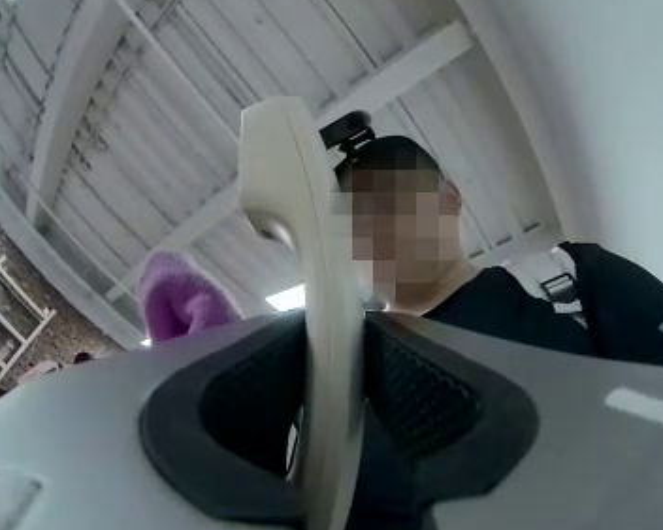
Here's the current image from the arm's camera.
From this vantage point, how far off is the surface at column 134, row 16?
That's 960 millimetres.
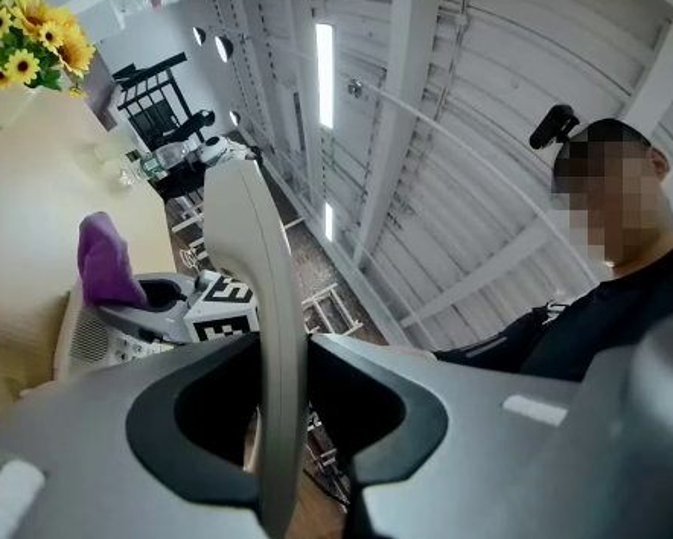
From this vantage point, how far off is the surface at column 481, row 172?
That's 1893 millimetres.
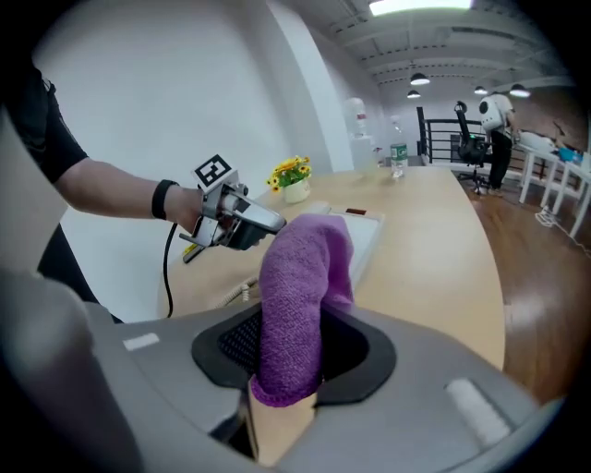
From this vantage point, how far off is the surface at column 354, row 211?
That's 248 millimetres.
